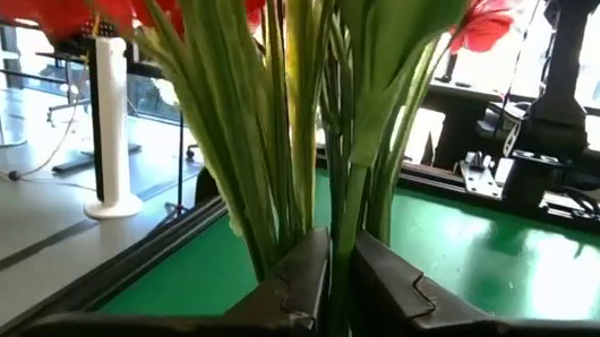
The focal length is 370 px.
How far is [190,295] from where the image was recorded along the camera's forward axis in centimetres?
27.6

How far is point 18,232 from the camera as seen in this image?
1.744 metres

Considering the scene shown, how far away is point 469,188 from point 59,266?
1664 millimetres

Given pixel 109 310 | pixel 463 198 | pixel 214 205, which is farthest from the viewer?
pixel 463 198

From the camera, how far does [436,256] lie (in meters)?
0.383

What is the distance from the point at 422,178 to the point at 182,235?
39.5 centimetres

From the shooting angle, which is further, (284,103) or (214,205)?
(214,205)

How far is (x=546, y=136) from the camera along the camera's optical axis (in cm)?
49.3

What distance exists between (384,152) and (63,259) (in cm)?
187.7

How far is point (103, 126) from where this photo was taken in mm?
1906

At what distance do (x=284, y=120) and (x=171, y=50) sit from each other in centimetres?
3.6

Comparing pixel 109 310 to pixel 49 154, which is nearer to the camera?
pixel 109 310

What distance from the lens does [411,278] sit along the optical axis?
0.069 m

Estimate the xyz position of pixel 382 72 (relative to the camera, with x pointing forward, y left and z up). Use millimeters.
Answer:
(95, -21, 25)

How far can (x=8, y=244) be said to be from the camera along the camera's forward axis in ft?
5.386

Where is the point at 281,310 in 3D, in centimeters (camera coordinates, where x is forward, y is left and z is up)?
(5.9, 0.3, -2.3)

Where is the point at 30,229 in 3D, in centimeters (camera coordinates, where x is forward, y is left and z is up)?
(177.7, 131.5, -29.6)

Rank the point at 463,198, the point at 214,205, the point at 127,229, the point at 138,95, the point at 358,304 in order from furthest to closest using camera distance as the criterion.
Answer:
the point at 138,95 > the point at 127,229 > the point at 463,198 > the point at 214,205 > the point at 358,304

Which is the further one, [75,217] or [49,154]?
[49,154]

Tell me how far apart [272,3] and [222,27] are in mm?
15

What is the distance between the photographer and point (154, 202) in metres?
2.202

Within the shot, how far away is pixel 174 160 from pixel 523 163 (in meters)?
2.691

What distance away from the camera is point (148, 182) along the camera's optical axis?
245.8 cm
